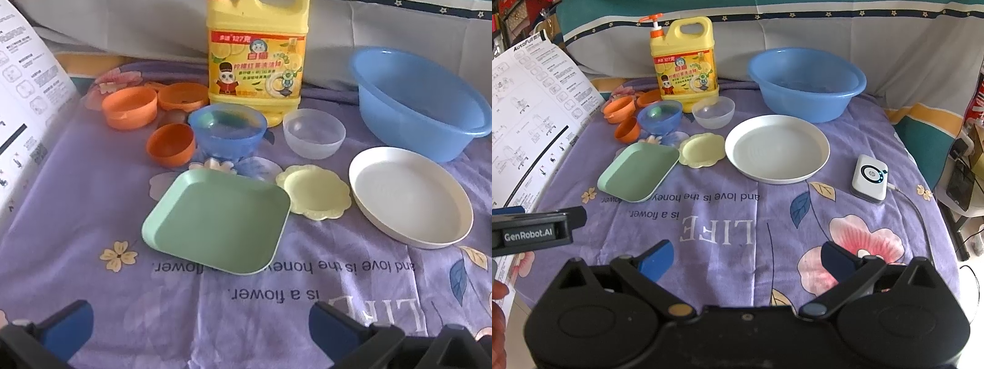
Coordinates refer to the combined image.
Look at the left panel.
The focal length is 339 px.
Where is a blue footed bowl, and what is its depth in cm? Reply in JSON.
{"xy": [226, 129], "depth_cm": 50.4}
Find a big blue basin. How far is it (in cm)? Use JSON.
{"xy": [419, 100], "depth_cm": 54.3}
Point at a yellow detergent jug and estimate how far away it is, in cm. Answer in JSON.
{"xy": [258, 48], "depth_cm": 44.2}
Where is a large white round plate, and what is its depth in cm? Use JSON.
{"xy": [409, 196], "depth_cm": 39.8}
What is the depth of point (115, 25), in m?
0.554
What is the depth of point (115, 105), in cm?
54.5
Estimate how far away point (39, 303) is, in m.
0.317
